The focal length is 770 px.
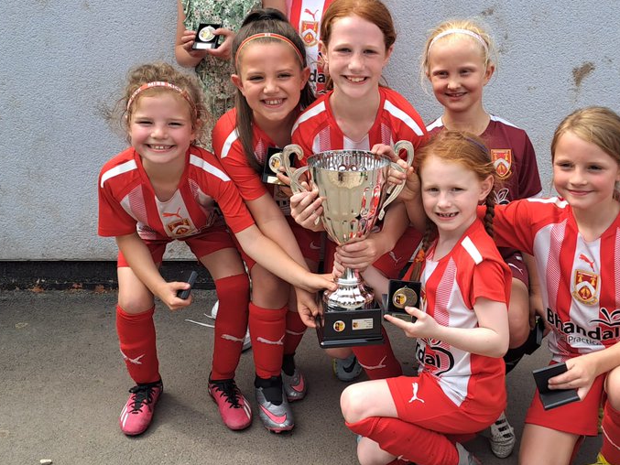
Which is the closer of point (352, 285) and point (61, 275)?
point (352, 285)

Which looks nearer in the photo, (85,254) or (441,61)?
(441,61)

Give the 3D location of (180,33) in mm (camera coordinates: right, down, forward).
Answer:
(-541, -843, 3301)

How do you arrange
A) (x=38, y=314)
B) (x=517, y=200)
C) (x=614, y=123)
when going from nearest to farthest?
1. (x=614, y=123)
2. (x=517, y=200)
3. (x=38, y=314)

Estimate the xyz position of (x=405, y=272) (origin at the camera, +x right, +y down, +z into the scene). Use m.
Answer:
(0.32, 0.13, 2.61)

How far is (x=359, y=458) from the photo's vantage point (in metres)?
2.51

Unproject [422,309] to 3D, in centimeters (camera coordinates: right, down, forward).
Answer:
(34, 23, 233)

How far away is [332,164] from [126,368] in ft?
4.22

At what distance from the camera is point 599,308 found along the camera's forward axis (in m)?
2.33

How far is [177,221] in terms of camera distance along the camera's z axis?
2.74 m

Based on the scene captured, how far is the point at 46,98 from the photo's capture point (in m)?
3.59

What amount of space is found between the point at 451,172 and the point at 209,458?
1246 mm

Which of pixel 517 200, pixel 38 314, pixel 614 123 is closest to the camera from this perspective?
pixel 614 123

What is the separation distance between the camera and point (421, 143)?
248 centimetres

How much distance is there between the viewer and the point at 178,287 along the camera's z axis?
8.22 feet

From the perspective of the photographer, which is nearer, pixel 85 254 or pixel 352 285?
pixel 352 285

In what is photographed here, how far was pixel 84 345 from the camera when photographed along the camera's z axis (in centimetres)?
335

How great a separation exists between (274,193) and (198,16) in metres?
0.97

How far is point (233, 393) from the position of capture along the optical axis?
2861mm

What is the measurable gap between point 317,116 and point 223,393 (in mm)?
1054

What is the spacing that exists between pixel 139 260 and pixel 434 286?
103cm

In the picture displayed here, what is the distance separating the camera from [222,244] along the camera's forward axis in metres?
2.86

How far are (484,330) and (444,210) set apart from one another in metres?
0.36
